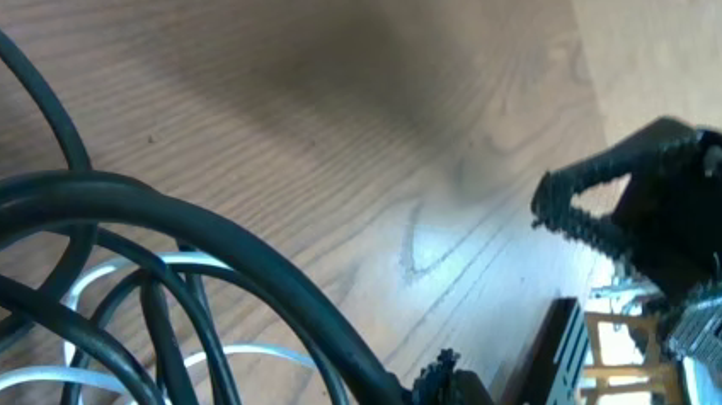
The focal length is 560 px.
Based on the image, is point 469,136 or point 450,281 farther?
point 469,136

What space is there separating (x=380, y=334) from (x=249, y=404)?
0.327 feet

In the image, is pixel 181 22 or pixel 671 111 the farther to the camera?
pixel 671 111

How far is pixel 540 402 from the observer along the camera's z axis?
1.464ft

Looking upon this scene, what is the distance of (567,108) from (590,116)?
3.89 inches

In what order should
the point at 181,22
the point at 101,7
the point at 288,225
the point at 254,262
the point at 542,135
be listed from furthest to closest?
the point at 542,135
the point at 288,225
the point at 181,22
the point at 101,7
the point at 254,262

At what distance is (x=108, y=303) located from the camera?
0.197 metres

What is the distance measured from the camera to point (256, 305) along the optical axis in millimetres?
263

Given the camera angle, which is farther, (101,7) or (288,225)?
(288,225)

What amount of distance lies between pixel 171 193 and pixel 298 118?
0.088 metres

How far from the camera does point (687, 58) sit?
71.9cm

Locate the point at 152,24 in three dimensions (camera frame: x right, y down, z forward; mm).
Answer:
(-86, -74, 242)

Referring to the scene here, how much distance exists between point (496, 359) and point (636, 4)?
0.564m

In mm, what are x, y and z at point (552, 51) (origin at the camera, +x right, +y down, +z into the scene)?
(237, -187, 662)

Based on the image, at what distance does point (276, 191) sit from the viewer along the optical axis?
28.3 cm

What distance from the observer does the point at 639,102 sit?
0.782m

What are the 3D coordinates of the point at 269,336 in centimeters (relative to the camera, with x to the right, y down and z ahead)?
(-4.2, 6.3, 26.7)

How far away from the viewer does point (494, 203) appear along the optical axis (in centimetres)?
47.7

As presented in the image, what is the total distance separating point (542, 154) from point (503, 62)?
0.383 feet

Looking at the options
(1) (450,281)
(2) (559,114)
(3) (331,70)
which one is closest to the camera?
(3) (331,70)

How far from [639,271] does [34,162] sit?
230mm

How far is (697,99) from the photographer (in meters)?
0.733

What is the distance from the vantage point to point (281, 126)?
291mm
